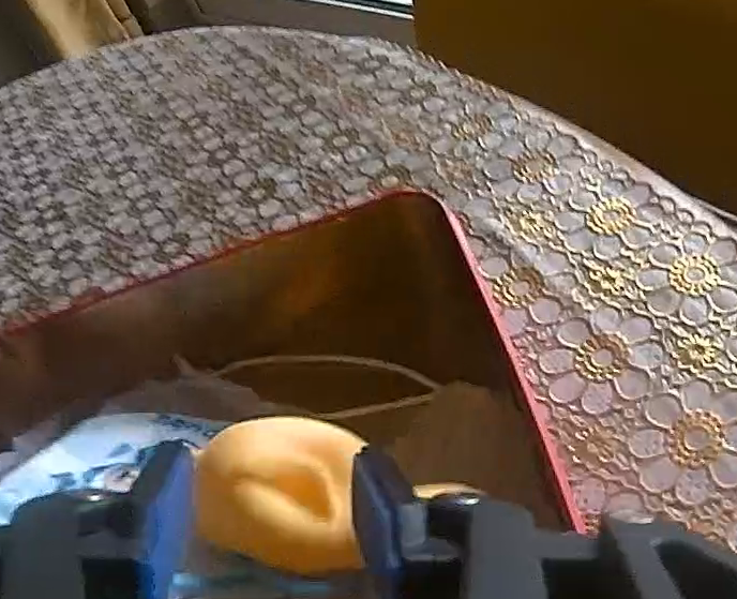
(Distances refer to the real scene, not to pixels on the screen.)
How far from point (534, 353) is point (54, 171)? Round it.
The distance is about 30 cm.
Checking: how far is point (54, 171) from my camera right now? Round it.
Looks like 43 cm.
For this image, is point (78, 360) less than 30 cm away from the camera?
Yes
